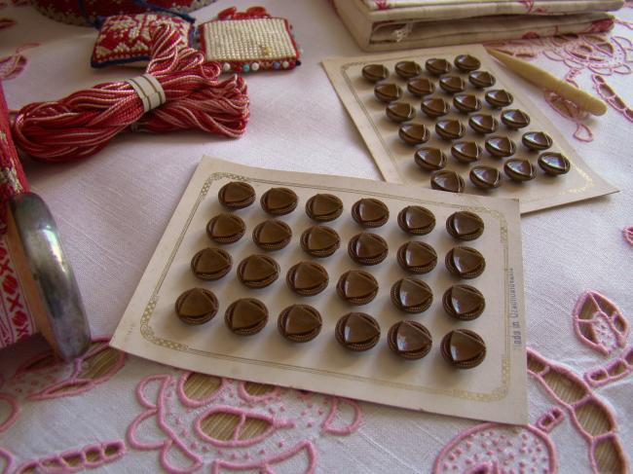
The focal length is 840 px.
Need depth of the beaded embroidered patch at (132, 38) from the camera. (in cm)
38.7 centimeters from the camera.

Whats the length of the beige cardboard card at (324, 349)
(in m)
That's around 0.140 meters.

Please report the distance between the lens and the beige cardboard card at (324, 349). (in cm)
About 30.2 centimeters.

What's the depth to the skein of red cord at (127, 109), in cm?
The camera is 35.2 centimeters from the skein of red cord at (127, 109).

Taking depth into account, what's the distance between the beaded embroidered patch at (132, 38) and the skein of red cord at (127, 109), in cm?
Just about 5.2 centimeters.

